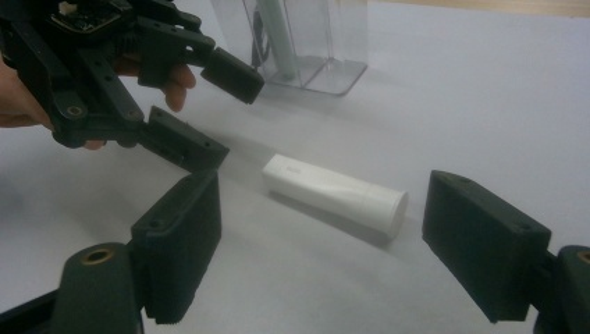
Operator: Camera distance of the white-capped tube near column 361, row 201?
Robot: The camera sees the white-capped tube near column 361, row 201 at a depth of 16.3 cm.
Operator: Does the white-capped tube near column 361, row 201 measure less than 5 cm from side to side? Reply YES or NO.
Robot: YES.
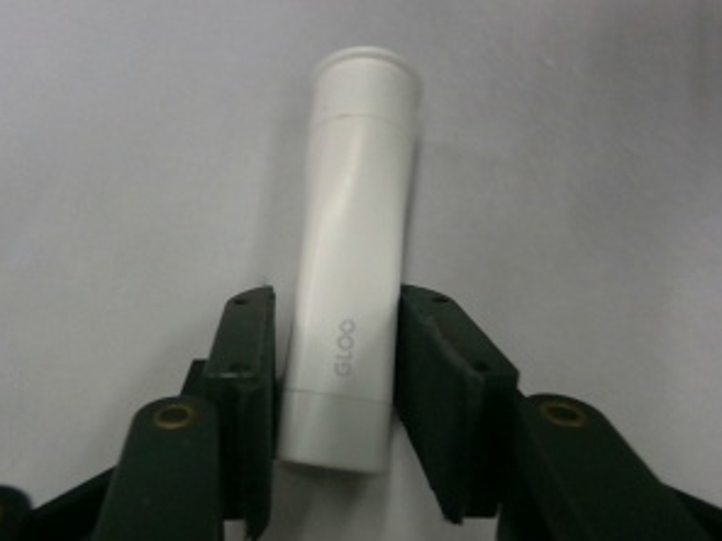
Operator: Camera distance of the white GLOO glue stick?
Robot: The camera sees the white GLOO glue stick at a depth of 8.0 cm.
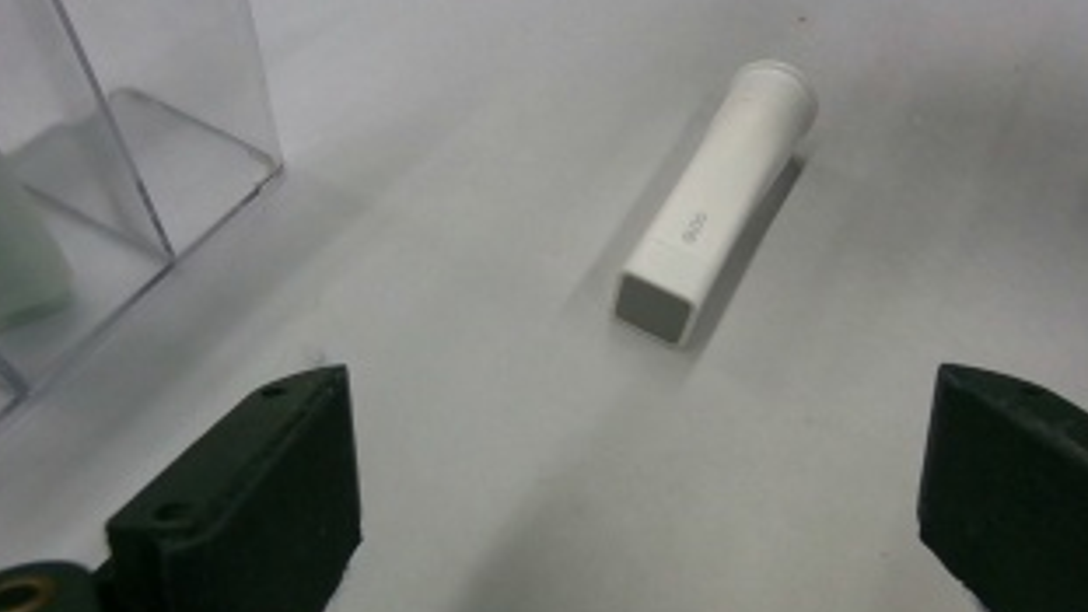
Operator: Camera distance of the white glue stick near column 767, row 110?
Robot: The camera sees the white glue stick near column 767, row 110 at a depth of 20.3 cm.
